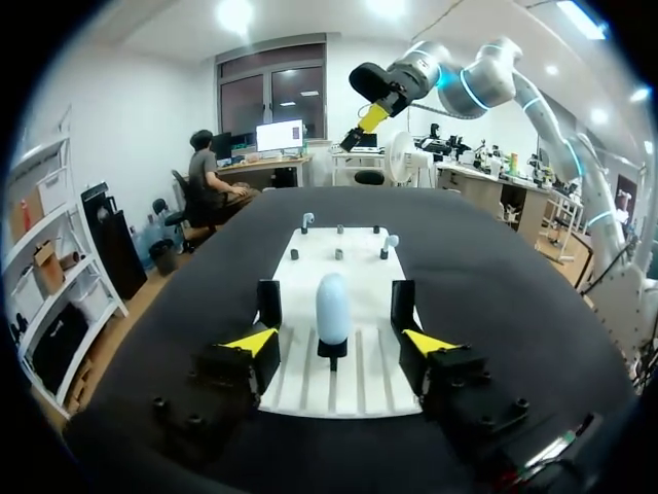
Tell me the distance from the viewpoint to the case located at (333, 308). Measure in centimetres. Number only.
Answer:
13.9
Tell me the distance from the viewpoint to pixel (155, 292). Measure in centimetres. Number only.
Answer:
125.8
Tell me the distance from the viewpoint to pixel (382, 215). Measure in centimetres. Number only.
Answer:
44.9
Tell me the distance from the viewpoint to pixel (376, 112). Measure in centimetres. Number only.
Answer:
24.0
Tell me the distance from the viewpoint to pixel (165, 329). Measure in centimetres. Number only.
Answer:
17.2
